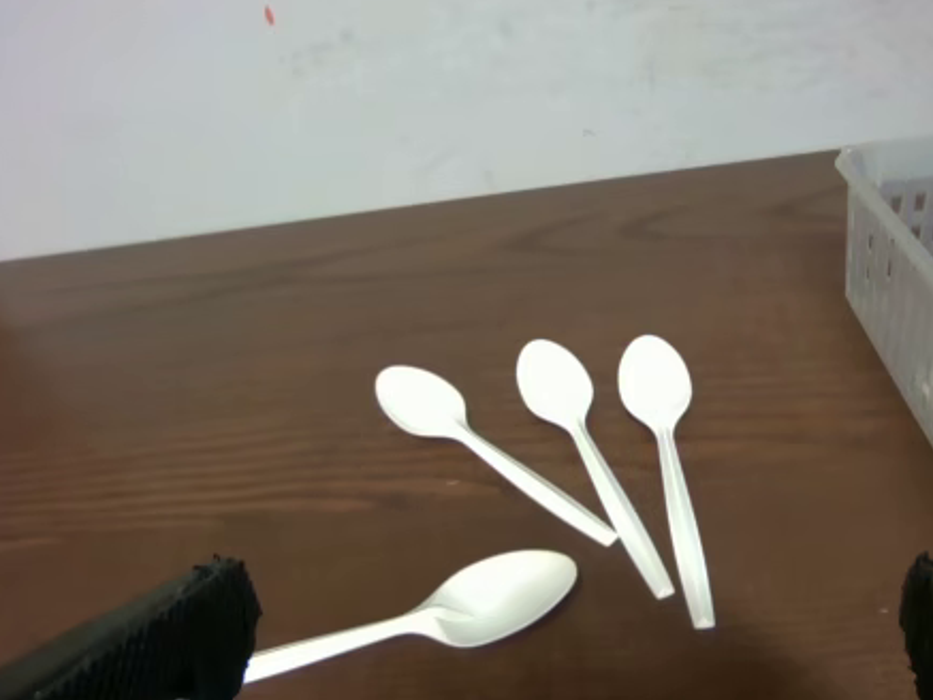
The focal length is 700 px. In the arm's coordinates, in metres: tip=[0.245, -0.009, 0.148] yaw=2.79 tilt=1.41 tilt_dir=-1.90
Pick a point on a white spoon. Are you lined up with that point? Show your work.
White spoon: at (421, 402)
Going straight down, the gripper lands: below the picture
Gap right in the picture ~ -0.099 m
Gap up in the picture ~ 0.228 m
Picture right, in the arm's axes = (cos(yaw), sin(yaw)) = (cos(2.79), sin(2.79)) = (-0.939, 0.344)
Picture up, in the arm's axes = (-sin(yaw), cos(yaw)) = (-0.344, -0.939)
Move = gap right * picture right + gap up * picture up = -0.099 * (-0.939, 0.344) + 0.228 * (-0.344, -0.939) = (0.015, -0.248) m
New position = tip + move = (0.245, -0.009) + (0.015, -0.248) = (0.260, -0.257) m
Length of the move = sqrt(0.015**2 + (-0.248)**2) = 0.248 m
Lined up (within 0.02 m)? 0.248 >= 0.02, so no
